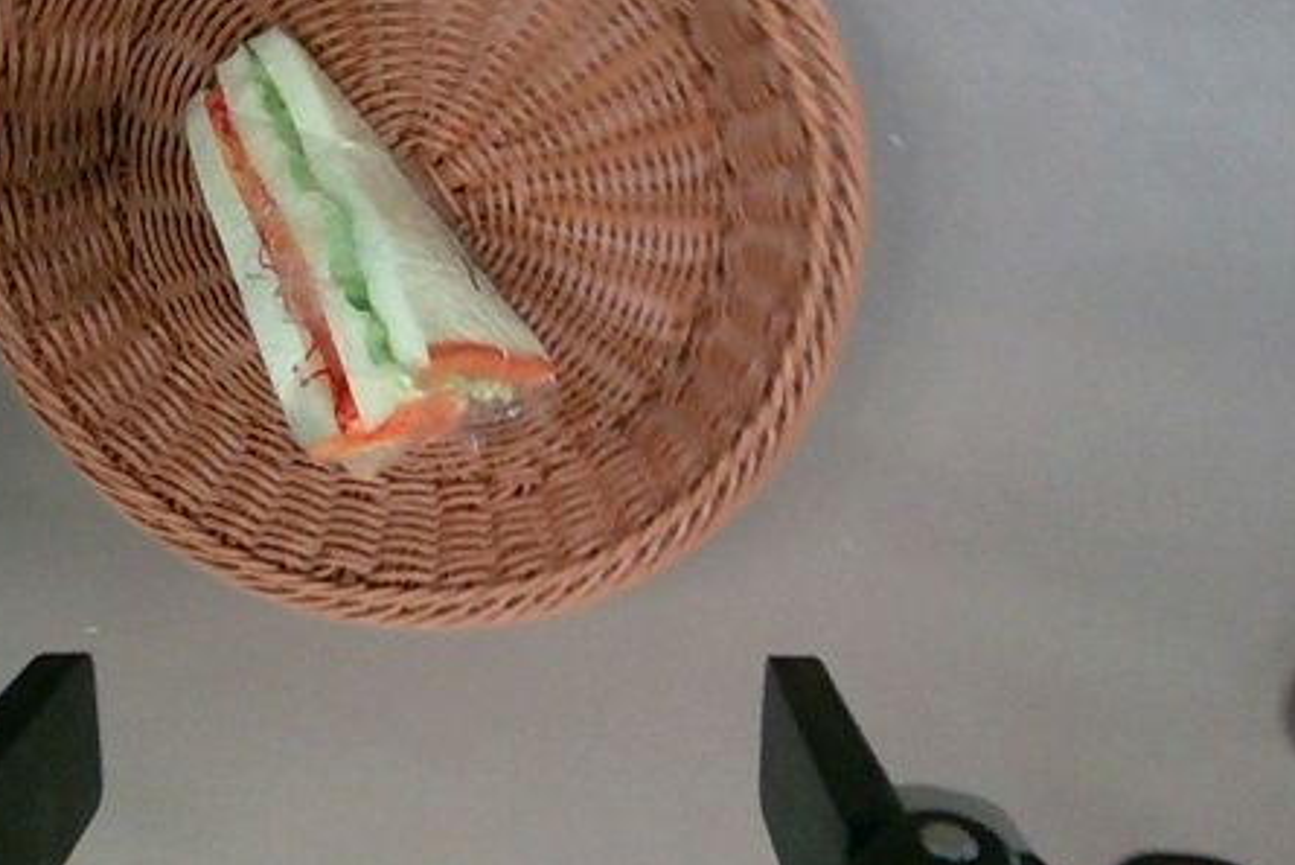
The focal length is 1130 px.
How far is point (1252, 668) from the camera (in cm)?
43.2
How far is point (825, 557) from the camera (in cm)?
43.6
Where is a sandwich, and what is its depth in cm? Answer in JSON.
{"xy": [388, 339], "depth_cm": 30.4}
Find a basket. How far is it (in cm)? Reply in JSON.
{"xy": [557, 1], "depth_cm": 36.7}
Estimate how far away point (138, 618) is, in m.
0.481
